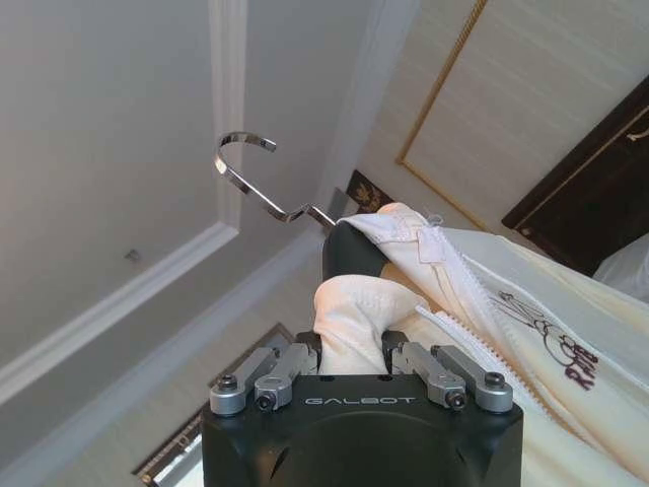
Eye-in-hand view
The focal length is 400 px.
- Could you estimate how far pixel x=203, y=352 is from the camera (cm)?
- The depth is 339.6 cm.
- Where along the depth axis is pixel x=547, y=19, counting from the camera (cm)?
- Close to 175.9 cm.
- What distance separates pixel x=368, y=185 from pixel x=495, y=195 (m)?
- Just about 1.009 m.
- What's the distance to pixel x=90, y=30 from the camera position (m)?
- The camera is 1.289 m from pixel x=90, y=30.
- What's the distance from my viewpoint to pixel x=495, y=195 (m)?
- Its depth is about 2.450 m.
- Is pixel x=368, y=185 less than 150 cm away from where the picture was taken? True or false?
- false
